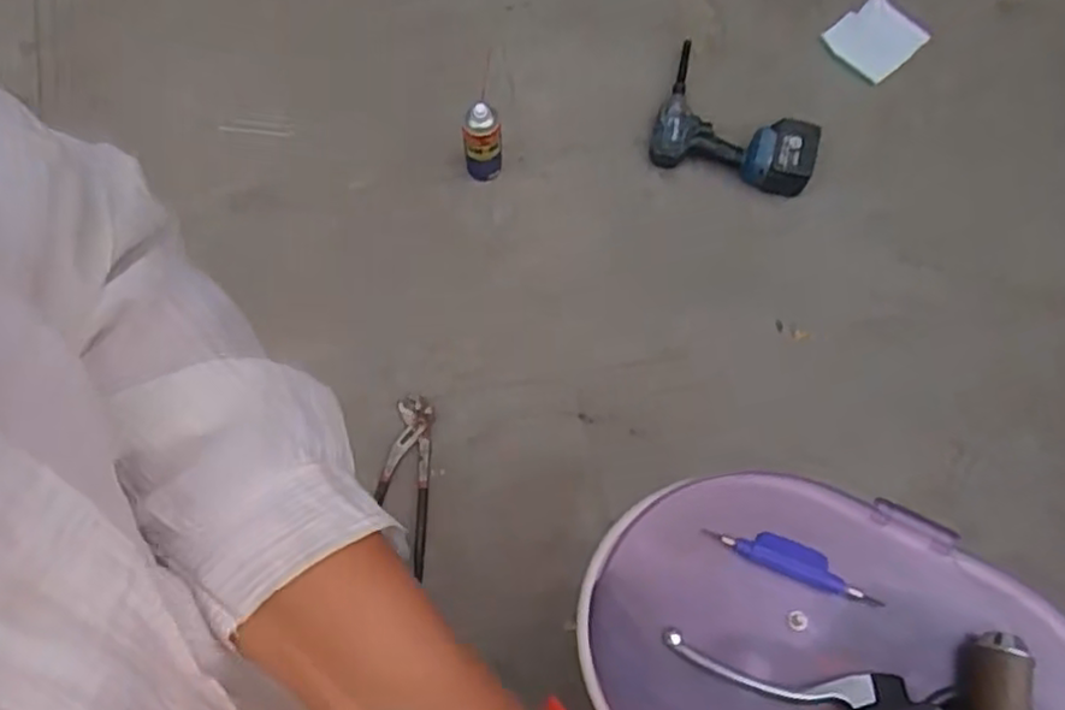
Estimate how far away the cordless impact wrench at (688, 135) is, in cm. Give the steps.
Edge pixels: (660, 107), (815, 164)
Physical size across the view ≈ 29.5 cm
Apparent size = √((815 − 660)² + (164 − 107)²) = 165 px
Focal length ≈ 810 px
Depth = focal length × physical size ÷ apparent size = 810 × 29.5 ÷ 165 = 144.8 cm
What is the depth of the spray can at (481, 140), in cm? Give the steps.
Edge pixels: (483, 100), (482, 181)
Physical size across the view ≈ 14.3 cm
Apparent size = √((483 − 482)² + (181 − 100)²) = 81 px
Depth = focal length × physical size ÷ apparent size = 810 × 14.3 ÷ 81 = 143.0 cm
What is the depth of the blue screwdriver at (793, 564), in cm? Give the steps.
Edge pixels: (704, 531), (884, 605)
Physical size across the view ≈ 14.7 cm
Apparent size = √((884 − 704)² + (605 − 531)²) = 195 px
Depth = focal length × physical size ÷ apparent size = 810 × 14.7 ÷ 195 = 61.1 cm
